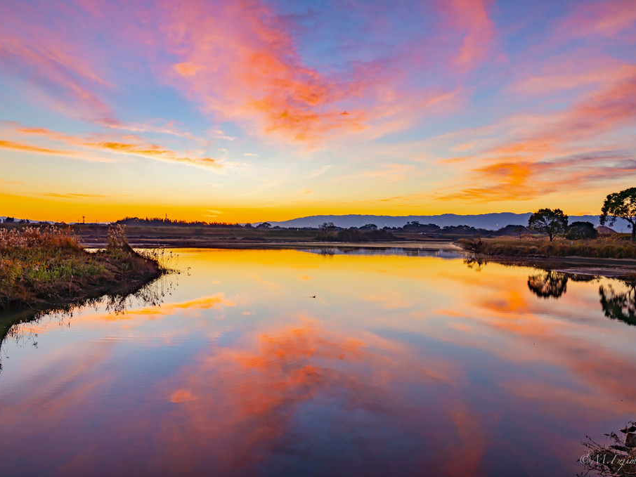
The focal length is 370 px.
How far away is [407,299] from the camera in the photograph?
15.3 m

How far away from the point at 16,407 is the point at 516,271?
2825cm

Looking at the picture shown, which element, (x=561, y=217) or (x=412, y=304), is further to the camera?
(x=561, y=217)

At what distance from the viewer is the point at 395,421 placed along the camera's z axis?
532cm

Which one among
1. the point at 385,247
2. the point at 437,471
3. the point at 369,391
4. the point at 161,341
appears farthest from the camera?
the point at 385,247

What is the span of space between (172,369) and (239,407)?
2.22 m

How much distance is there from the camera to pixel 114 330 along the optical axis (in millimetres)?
9534

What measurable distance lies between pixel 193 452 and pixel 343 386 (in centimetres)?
282

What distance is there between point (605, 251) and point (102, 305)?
3978 centimetres

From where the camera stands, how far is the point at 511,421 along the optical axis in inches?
217

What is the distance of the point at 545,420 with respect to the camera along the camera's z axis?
558 cm

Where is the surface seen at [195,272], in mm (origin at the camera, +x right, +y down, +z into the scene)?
(-7527, 2097, 22471)

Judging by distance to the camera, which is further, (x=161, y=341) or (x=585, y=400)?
(x=161, y=341)

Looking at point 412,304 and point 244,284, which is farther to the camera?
point 244,284

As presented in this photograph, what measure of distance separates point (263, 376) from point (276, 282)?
12441 millimetres

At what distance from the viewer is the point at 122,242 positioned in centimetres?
2175

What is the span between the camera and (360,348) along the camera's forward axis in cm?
863

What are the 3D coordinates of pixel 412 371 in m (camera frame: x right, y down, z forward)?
(1.86, 2.64, 7.37)

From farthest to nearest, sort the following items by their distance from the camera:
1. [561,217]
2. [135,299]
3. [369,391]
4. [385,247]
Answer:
[385,247], [561,217], [135,299], [369,391]

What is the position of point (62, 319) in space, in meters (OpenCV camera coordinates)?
(-7.35, 2.36, 10.40)

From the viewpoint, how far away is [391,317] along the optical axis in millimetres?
12095

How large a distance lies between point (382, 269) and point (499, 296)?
34.5 feet

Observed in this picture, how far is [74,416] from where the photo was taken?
520 centimetres
